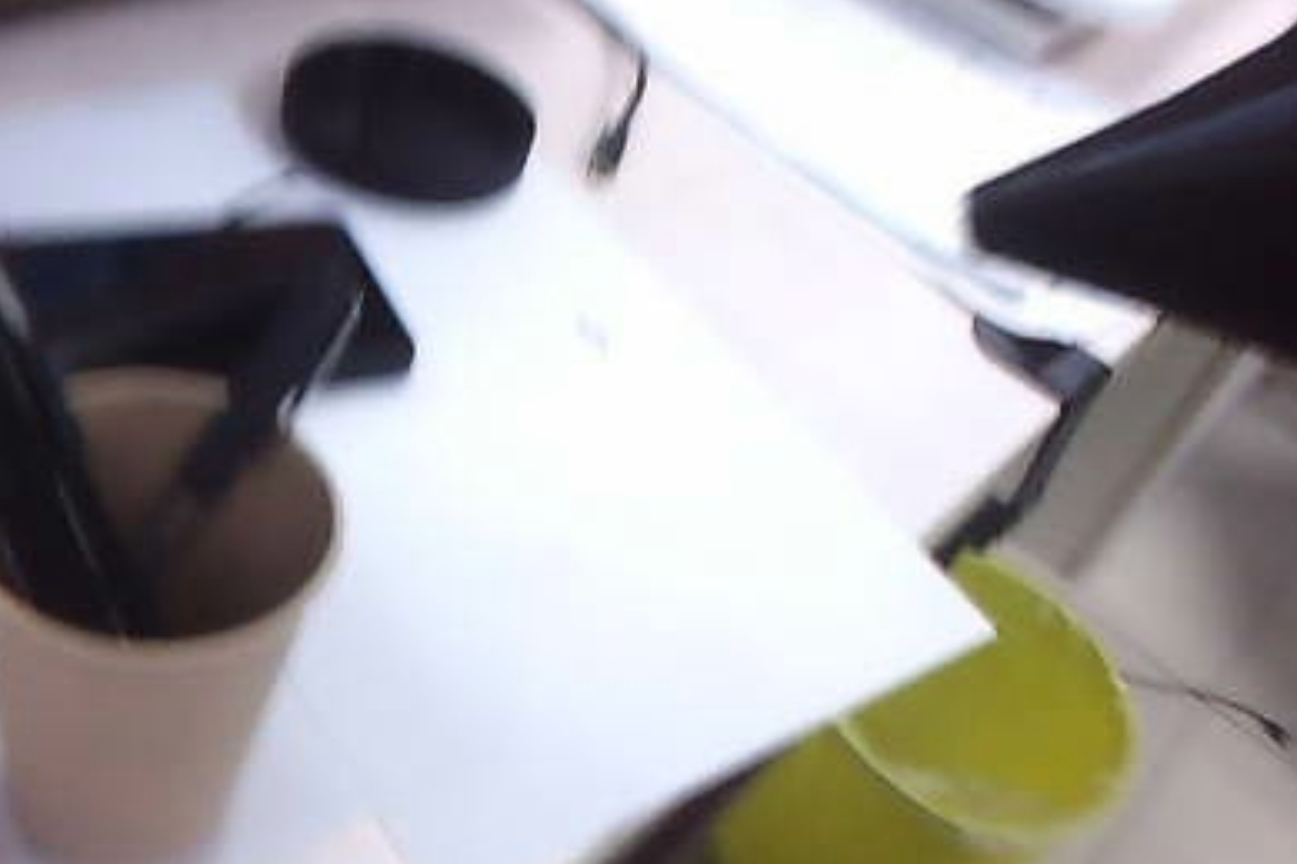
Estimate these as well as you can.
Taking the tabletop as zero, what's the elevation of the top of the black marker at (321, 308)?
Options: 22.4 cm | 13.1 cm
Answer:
13.1 cm
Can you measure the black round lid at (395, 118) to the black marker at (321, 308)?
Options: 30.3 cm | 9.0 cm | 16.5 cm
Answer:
30.3 cm
